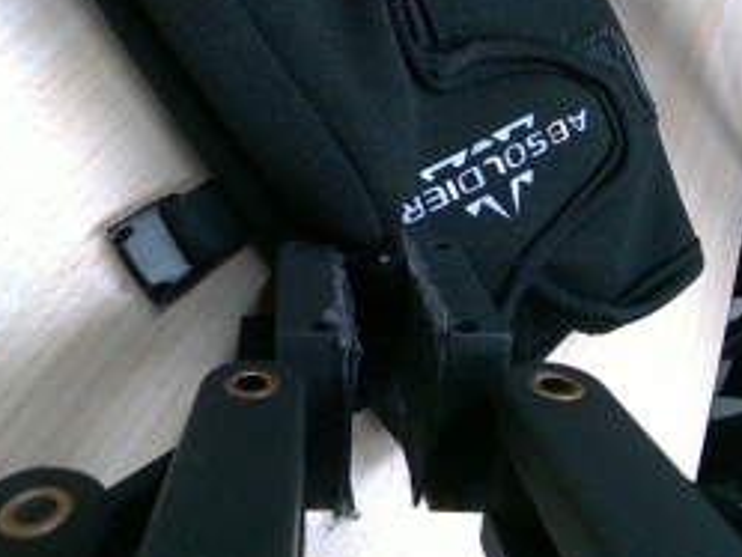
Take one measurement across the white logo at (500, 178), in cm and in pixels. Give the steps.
True size: about 1.3 cm
Opposite edges: (481, 141), (518, 213)
Size in pixels = sqrt((518 - 481)^2 + (213 - 141)^2) = 81 px
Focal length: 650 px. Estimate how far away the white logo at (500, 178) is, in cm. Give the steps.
Distance = focal length * true size / size in pixels = 650 * 1.3 / 81 = 10.4 cm
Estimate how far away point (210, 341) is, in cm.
10.3
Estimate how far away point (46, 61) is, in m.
0.10
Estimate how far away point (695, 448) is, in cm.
18.0
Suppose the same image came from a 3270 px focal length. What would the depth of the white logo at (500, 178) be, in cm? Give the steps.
Distance = focal length * true size / size in pixels = 3270 * 1.3 / 81 = 52.5 cm
